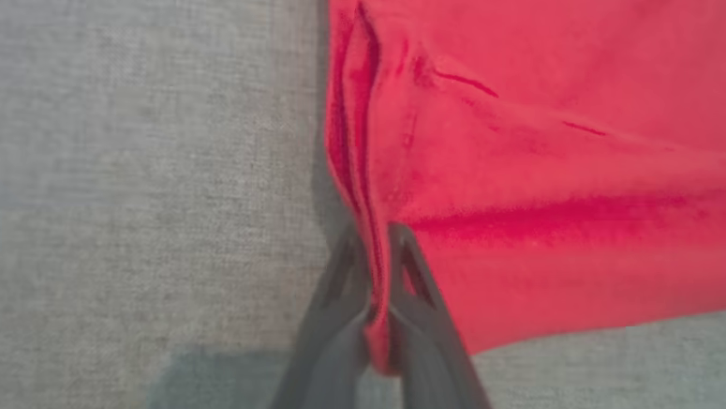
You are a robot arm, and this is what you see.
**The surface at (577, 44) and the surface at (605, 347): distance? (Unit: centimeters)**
About 10.5 cm, straight-line.

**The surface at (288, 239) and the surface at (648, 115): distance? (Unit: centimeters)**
About 13.6 cm, straight-line.

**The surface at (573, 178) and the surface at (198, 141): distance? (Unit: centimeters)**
About 10.9 cm, straight-line.

